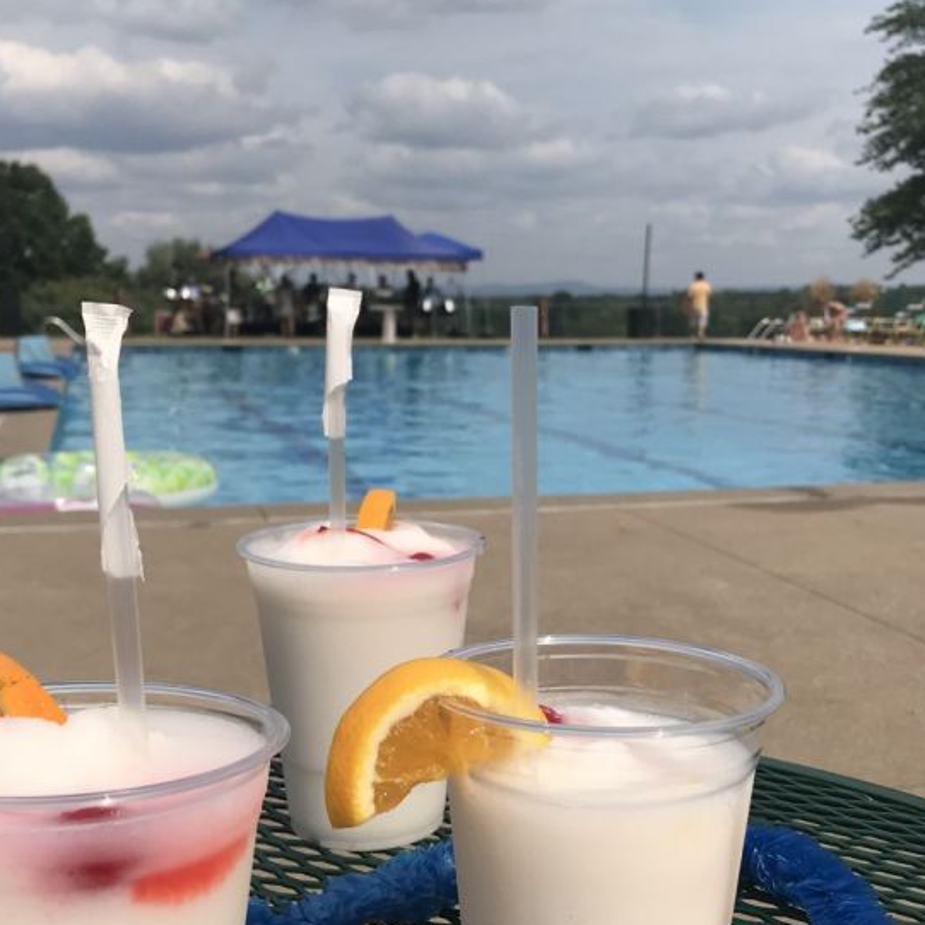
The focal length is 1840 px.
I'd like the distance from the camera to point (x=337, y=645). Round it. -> roughly 68 cm
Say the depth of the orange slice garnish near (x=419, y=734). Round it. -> roughly 48 cm
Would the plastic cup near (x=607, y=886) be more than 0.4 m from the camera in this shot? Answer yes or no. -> yes
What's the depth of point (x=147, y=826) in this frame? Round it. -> roughly 41 cm
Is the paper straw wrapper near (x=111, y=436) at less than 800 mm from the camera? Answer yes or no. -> yes
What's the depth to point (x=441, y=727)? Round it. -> roughly 48 cm
